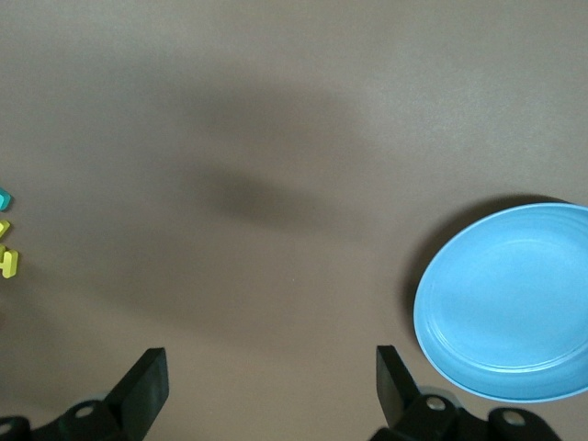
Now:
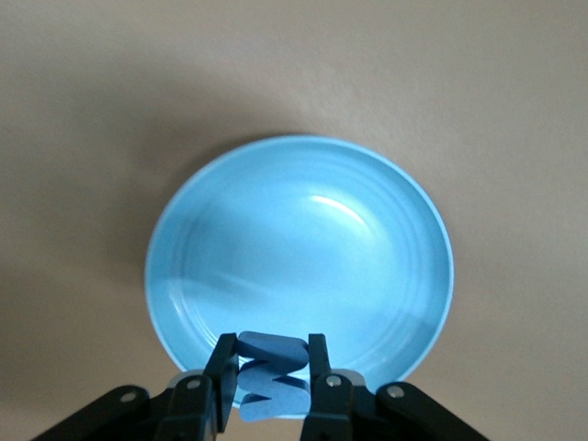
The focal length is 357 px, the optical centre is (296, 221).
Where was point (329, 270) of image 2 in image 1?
[543, 292]
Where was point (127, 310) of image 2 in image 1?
[384, 323]
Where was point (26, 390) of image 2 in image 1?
[310, 376]
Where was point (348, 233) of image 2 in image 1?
[560, 265]
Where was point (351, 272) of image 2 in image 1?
[561, 293]
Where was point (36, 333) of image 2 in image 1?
[321, 339]
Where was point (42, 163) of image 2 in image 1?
[336, 228]
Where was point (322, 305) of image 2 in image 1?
[536, 318]
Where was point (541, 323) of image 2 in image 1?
out of view
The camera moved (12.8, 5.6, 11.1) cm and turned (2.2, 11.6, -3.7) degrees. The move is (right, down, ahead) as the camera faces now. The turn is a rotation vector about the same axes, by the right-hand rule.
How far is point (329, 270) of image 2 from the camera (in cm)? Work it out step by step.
Same point in image 1: (543, 292)
Lens distortion: small
Corrected for the turn = (543, 292) rotated by (-2.2, -11.6, 3.7) degrees = (445, 310)
Parallax in x = 445 − 329 = 116 px
Pixels from centre = 445 − 296 = 149 px
Depth = (focal length × move right − pixels from centre × move ahead) ÷ parallax = (357 × 12.8 − 149 × 11.1) ÷ 116 = (4569.6 − 1653.9) ÷ 116 = 2915.7 ÷ 116 = 25.1 cm
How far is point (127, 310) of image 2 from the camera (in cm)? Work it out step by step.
Same point in image 1: (384, 323)
Lens distortion: small
Corrected for the turn = (384, 323) rotated by (-2.2, -11.6, 3.7) degrees = (304, 338)
Parallax in x = 304 − 127 = 177 px
Pixels from centre = 304 − 296 = 8 px
Depth = (focal length × move right − pixels from centre × move ahead) ÷ parallax = (357 × 12.8 − 8 × 11.1) ÷ 177 = (4569.6 − 88.8) ÷ 177 = 4480.8 ÷ 177 = 25.3 cm
